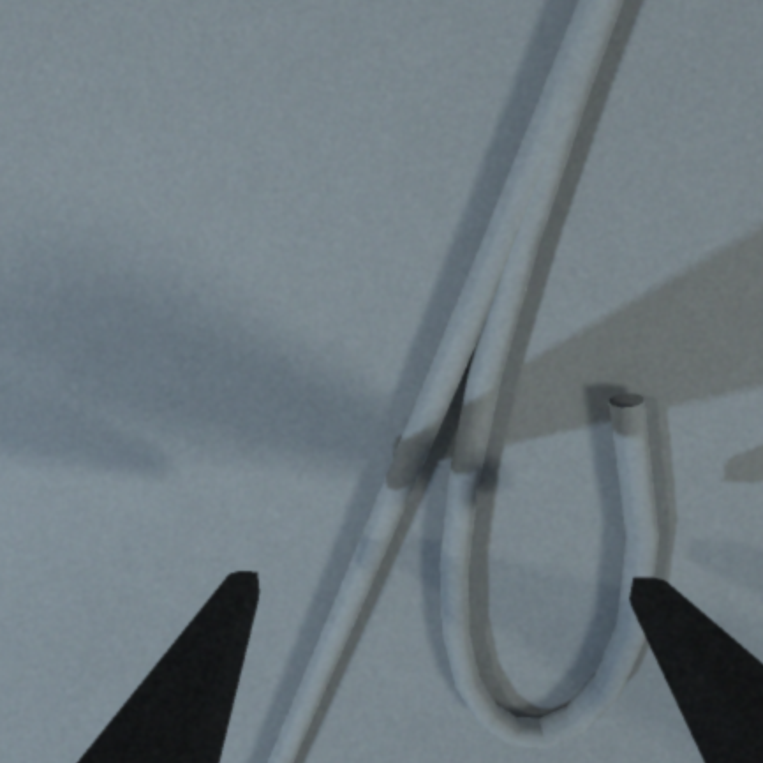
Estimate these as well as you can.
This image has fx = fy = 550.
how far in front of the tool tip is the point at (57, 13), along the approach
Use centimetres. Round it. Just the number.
3
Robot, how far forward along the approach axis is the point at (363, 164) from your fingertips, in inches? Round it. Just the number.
1
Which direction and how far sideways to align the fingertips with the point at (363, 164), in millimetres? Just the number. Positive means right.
-14
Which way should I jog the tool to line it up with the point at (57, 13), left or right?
left
